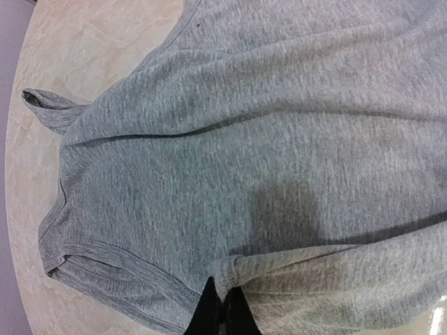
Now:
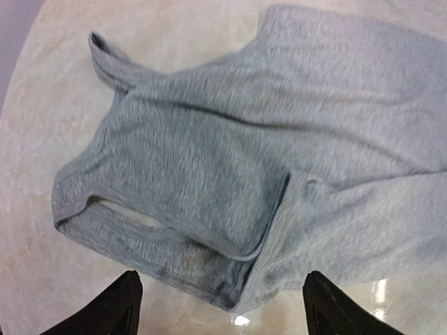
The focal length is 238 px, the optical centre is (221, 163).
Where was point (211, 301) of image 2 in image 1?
out of view
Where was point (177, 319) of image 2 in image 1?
out of view
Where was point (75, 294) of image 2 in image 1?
out of view
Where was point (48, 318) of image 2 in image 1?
out of view
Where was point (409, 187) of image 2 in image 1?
out of view
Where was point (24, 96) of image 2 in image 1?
[16, 186]
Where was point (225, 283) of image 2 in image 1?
out of view
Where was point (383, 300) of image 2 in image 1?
out of view
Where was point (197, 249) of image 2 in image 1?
out of view
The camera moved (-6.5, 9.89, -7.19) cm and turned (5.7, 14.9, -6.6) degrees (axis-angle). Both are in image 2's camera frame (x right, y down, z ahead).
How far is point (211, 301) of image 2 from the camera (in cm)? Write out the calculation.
Match in image 1: out of view, so can't triangulate
Depth by eye ≈ 17.5 cm
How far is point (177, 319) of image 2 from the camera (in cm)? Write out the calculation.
Match in image 1: out of view, so can't triangulate
Depth by eye ≈ 17.2 cm
